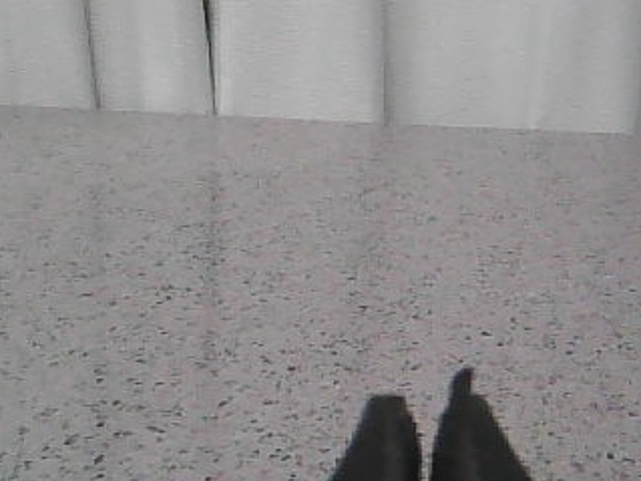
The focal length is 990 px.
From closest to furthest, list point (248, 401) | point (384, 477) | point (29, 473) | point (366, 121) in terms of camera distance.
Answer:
point (384, 477) < point (29, 473) < point (248, 401) < point (366, 121)

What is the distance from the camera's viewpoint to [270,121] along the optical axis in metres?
0.62

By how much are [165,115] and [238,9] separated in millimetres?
82

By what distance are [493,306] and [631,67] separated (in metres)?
0.27

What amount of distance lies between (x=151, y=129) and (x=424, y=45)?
176 mm

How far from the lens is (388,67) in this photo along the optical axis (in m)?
0.63

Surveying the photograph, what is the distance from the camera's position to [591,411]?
1.021 ft

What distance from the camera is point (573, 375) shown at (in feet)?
1.08

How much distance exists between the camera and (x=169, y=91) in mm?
624

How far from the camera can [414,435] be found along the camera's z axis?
0.338 feet

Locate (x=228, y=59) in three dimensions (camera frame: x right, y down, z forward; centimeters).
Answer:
(-5.6, -11.1, 61.1)

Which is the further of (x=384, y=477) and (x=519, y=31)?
(x=519, y=31)

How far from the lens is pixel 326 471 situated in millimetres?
286

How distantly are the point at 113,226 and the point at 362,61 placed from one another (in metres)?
0.21

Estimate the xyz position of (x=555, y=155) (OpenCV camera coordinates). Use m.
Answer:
(0.133, -0.048, 0.552)

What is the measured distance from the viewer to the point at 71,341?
1.192 feet

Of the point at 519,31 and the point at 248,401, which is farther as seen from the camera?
the point at 519,31

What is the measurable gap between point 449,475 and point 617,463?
0.685ft

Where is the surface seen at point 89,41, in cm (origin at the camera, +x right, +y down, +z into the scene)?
(-14.3, -12.4, 63.2)

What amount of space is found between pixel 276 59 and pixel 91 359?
0.30 metres

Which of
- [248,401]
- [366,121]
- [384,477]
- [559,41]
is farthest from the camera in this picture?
[366,121]

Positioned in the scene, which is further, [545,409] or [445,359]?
[445,359]

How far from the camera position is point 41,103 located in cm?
64.7
